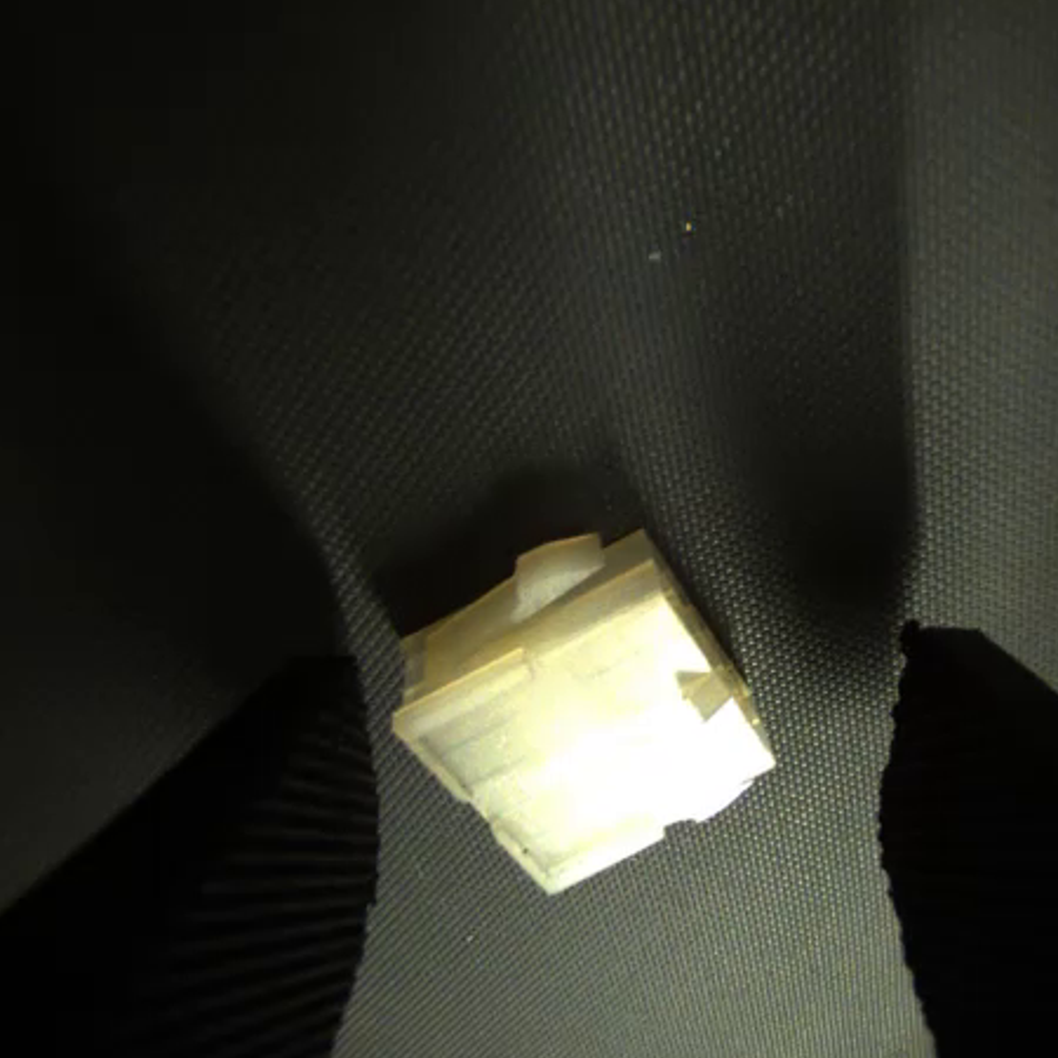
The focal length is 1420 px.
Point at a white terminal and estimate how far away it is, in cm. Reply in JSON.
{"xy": [577, 704], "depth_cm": 12.5}
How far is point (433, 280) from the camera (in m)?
0.112
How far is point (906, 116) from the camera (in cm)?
10.9
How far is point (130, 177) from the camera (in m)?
0.105
